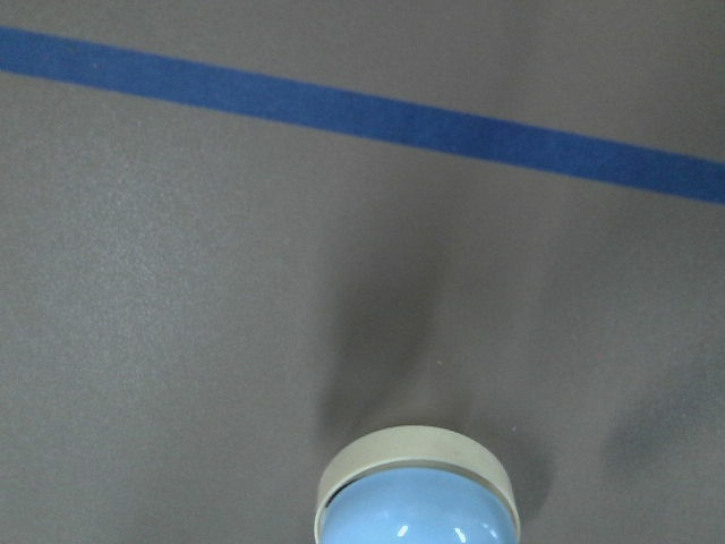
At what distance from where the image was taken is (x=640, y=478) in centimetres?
18.1

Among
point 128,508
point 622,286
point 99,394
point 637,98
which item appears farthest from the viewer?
point 128,508

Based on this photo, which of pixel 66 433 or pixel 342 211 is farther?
pixel 66 433

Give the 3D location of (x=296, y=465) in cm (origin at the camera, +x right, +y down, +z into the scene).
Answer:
(-2.3, 6.7, 18.6)

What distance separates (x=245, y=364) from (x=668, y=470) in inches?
5.82

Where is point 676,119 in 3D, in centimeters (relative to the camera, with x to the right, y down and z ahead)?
(8.0, -3.9, 13.3)

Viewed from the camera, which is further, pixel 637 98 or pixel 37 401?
pixel 37 401

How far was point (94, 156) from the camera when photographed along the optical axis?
145 mm

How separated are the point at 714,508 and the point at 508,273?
12.1 cm

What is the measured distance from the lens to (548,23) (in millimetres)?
126

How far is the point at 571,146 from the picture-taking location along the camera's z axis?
0.137 meters

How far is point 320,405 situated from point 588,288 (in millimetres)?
92

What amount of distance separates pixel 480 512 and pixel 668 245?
94 millimetres

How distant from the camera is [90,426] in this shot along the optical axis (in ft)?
0.600

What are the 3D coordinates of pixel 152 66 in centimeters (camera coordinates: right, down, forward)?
(-5.4, -5.3, 13.4)

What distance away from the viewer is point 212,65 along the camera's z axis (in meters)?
0.134

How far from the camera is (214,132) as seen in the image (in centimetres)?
14.0

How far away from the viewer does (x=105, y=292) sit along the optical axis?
0.162 m

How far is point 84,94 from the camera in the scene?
0.453 feet

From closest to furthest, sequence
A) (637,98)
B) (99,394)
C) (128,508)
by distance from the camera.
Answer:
1. (637,98)
2. (99,394)
3. (128,508)

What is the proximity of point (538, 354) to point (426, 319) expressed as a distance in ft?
0.121

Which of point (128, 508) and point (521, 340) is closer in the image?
point (521, 340)

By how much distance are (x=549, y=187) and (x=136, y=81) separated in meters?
0.112
